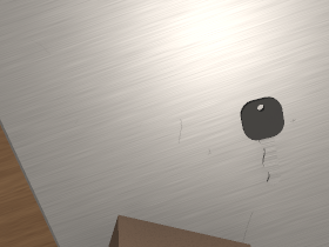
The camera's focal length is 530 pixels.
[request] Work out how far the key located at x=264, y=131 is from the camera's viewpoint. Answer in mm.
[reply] Maybe 295 millimeters.
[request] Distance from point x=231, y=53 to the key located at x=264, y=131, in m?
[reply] 0.048 meters or so.
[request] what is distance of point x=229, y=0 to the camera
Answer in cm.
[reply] It's roughly 27.2 centimeters from the lens.
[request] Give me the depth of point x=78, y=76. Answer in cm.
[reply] 27.9 centimeters, roughly.
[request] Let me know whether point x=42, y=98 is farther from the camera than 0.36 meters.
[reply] No.
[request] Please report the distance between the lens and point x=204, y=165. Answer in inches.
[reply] Roughly 11.9 inches from the viewpoint.
